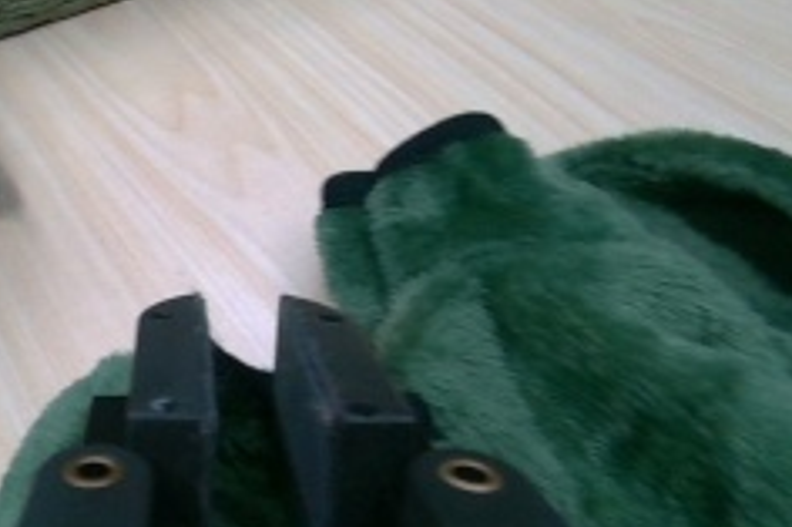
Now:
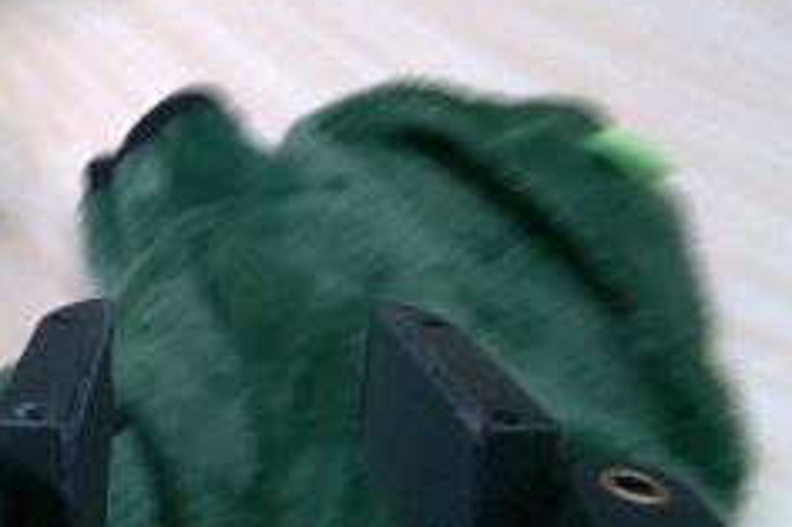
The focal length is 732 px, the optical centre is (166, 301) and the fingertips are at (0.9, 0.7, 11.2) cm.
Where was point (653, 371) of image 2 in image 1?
out of view
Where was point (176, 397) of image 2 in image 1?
[486, 431]
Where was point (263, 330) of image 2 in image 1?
[570, 380]
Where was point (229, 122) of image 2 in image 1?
[520, 156]
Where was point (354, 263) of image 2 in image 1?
[684, 324]
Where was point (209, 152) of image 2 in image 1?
[501, 184]
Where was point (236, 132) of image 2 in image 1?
[531, 167]
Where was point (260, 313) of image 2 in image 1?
[577, 360]
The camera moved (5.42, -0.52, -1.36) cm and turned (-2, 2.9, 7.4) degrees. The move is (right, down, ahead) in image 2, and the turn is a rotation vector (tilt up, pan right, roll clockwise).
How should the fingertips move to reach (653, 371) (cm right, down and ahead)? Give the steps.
Same point in image 1: out of view, so can't triangulate
Depth: about 17.1 cm
Right of the camera = (x - centre x) * depth / focal length = (653 - 166) * 17.1 / 732 = 11.4 cm
Down from the camera = (y - centre y) * depth / focal length = (371 - 301) * 17.1 / 732 = 1.6 cm
Offset = (right, down, depth) - fingertips = (11.4, 1.6, 17.1) - (0.9, 0.7, 11.2) = (10.5, 0.9, 5.9) cm
Between the fingers? no
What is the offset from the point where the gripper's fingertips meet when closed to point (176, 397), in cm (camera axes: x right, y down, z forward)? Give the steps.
Same point in image 1: (486, 431)
Lens distortion: small
Corrected for the turn = (486, 431) rotated by (2, -2.9, -7.4) degrees = (454, 364)
Disparity in x = 454 - 176 = 278 px
Pixels from centre = 454 - 166 = 288 px
Depth = (focal length * move right - pixels from centre * move ahead) / disparity = (732 * 5.42 - 288 * (-1.36)) / 278 = (3967.44 - (-391.68)) / 278 = 4359.12 / 278 = 15.7 cm
Right of the camera = (x - centre x) * depth / focal length = (176 - 166) * 15.7 / 732 = 0.2 cm
Down from the camera = (y - centre y) * depth / focal length = (397 - 301) * 15.7 / 732 = 2.1 cm
Offset = (right, down, depth) - fingertips = (0.2, 2.1, 15.7) - (0.9, 0.7, 11.2) = (-0.7, 1.4, 4.5) cm
Between the fingers? no
